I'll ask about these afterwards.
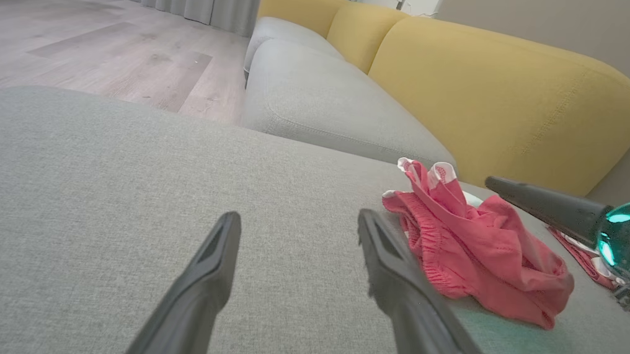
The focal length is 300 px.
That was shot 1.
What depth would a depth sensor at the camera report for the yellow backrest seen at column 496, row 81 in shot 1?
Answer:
86.3cm.
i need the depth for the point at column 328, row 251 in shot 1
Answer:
27.1cm.
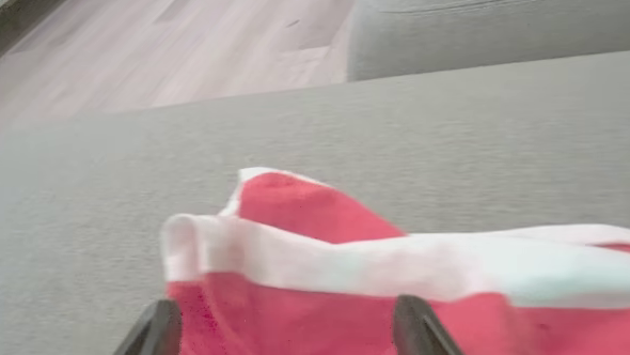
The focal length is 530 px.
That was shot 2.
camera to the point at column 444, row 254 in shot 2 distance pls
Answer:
14.7cm.
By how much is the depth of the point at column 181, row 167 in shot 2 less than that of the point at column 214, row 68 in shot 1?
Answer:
170.2cm.
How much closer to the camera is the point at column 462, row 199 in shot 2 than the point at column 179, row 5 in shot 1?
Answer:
309.4cm.
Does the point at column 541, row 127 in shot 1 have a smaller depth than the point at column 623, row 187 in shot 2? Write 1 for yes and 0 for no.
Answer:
0
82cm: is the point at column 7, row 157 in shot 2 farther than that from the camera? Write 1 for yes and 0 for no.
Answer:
0
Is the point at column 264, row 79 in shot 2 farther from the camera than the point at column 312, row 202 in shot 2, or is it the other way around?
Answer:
The point at column 264, row 79 in shot 2.
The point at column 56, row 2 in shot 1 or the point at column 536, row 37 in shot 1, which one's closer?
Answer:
The point at column 536, row 37 in shot 1.
